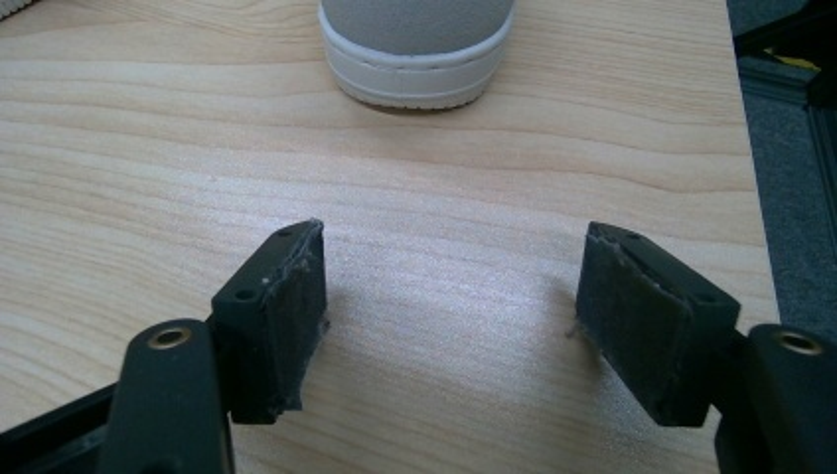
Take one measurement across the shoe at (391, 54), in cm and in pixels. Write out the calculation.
Actual size ≈ 5.3 cm
Edges: (326, 54), (502, 54)
Size in the image = 502 - 326 = 176 px
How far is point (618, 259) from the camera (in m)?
0.08
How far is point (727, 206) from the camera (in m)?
0.12
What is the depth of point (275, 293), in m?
0.07
